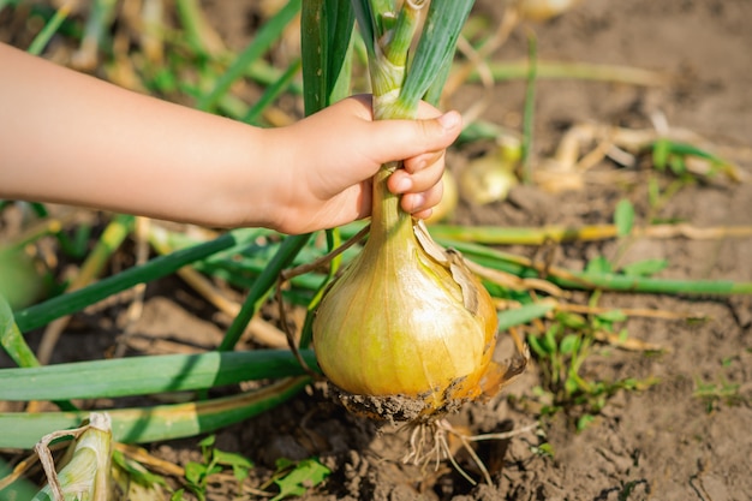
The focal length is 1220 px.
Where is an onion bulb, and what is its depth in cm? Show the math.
Position in the image: (405, 323)
Edge pixels: (383, 172), (419, 419)
Span in pixels = sqrt((419 - 383)^2 + (419 - 172)^2) = 250 px
Real span ≈ 11.3 cm
Depth = focal length * real span / span in pixels = 1220 * 11.3 / 250 = 55.1 cm
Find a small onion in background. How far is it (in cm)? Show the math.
Position in the image: (491, 174)
Edge pixels: (467, 201), (519, 143)
Span in pixels = sqrt((519 - 467)^2 + (201 - 143)^2) = 78 px
Real span ≈ 5.7 cm
Depth = focal length * real span / span in pixels = 1220 * 5.7 / 78 = 89.2 cm
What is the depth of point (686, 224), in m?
0.82
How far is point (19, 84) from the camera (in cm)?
49.9
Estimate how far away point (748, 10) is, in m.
1.09
